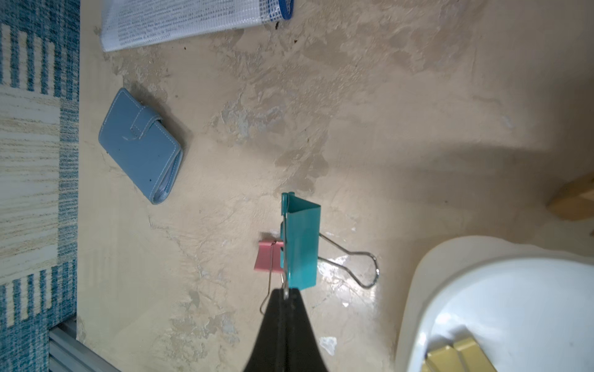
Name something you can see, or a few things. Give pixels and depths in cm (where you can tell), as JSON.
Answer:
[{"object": "blue wallet", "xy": [141, 145], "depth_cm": 21.2}, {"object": "teal clip", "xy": [302, 245]}, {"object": "pink clip", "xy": [267, 257], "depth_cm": 18.7}]

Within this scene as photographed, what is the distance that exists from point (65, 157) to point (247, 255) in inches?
13.29

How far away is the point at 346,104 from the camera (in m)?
0.163

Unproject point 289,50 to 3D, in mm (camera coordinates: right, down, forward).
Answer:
(2, -101, 173)

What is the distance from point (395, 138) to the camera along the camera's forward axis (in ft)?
0.508

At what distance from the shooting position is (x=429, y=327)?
0.101m

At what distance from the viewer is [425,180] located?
151 millimetres

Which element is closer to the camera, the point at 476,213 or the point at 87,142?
the point at 476,213

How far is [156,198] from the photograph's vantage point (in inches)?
8.89

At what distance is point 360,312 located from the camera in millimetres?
175

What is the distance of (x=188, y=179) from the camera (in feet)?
0.723

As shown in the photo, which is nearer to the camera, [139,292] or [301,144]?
[301,144]

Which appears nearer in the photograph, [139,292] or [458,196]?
[458,196]

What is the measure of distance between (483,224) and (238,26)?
23.5cm

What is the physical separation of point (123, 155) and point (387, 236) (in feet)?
0.874

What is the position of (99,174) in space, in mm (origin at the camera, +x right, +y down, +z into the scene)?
(-241, -7, 267)

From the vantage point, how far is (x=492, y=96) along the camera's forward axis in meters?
0.135

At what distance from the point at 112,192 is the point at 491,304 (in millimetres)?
387
